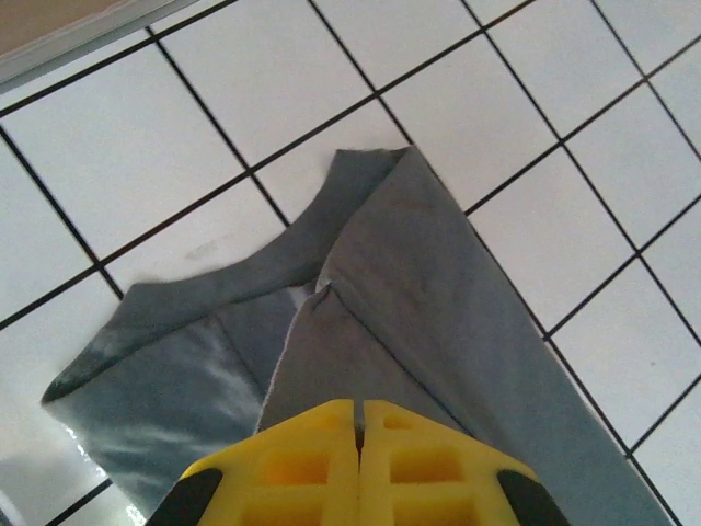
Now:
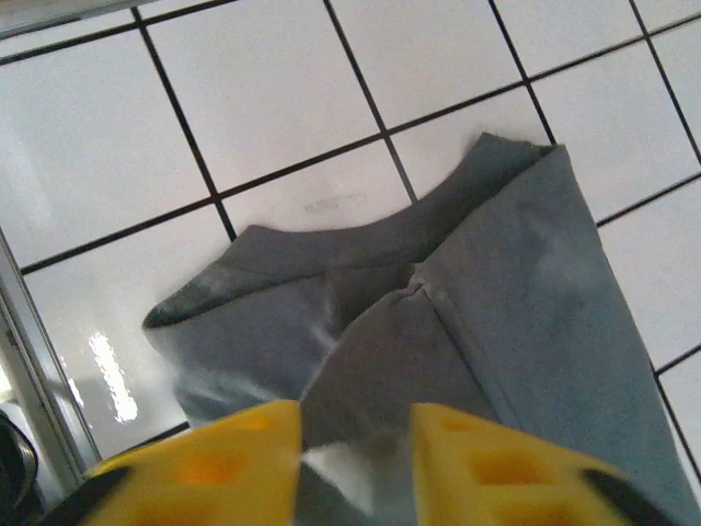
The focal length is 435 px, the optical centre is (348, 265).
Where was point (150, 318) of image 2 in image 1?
[49, 392]
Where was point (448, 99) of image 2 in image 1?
[304, 126]
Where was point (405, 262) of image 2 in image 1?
[285, 287]
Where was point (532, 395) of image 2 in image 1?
[435, 381]
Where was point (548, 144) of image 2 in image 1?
[403, 146]
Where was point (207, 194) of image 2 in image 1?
[90, 264]
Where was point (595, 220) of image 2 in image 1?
[463, 207]
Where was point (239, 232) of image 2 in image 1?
[125, 293]
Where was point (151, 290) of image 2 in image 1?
[51, 364]
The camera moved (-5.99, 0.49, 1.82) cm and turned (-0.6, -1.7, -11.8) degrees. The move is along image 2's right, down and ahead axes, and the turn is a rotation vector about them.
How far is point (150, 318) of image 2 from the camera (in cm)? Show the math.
Same point in image 1: (49, 392)
Lens distortion: small
With the camera's turn undone = (49, 392) rotated by (0.6, 1.7, 11.8) degrees = (50, 324)
Parallax in x = 50 - 150 = -100 px
Pixels from centre = 50 - 348 = -298 px
Depth = (focal length * move right - pixels from centre * move ahead) / parallax = (435 * (-5.99) - (-298) * 1.82) / (-100) = (-2605.65 - (-542.36)) / (-100) = -2063.29 / (-100) = 20.6 cm
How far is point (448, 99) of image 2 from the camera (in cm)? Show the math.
Same point in image 1: (304, 126)
Lens distortion: small
With the camera's turn undone = (304, 126) rotated by (0.6, 1.7, 11.8) degrees = (347, 116)
Parallax in x = 347 - 448 = -101 px
Pixels from centre = 347 - 348 = -1 px
Depth = (focal length * move right - pixels from centre * move ahead) / parallax = (435 * (-5.99) - (-1) * 1.82) / (-101) = (-2605.65 - (-1.82)) / (-101) = -2603.83 / (-101) = 25.8 cm
